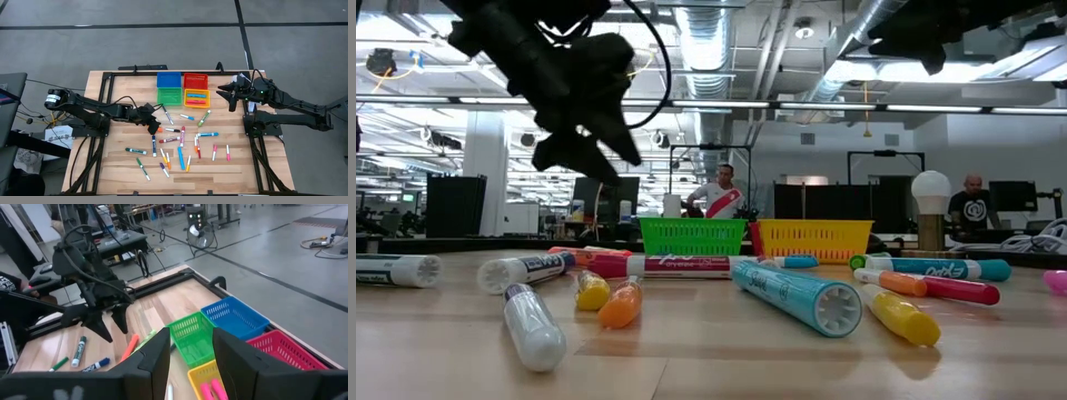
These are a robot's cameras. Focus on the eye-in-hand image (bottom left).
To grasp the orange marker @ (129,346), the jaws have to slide left.
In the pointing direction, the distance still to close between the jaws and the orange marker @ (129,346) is 13.4in.
